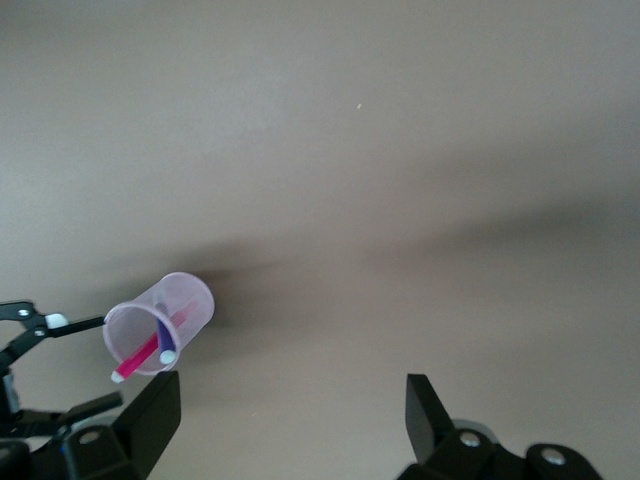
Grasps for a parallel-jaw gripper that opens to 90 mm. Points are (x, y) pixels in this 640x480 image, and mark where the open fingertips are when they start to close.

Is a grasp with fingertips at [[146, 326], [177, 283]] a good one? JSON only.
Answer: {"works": true}

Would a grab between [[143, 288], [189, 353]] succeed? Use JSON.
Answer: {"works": true}

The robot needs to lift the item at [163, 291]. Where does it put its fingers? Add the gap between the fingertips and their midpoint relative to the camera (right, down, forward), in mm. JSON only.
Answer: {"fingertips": [[125, 297], [165, 366]], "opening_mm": 90, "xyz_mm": [-194, 100, 423]}

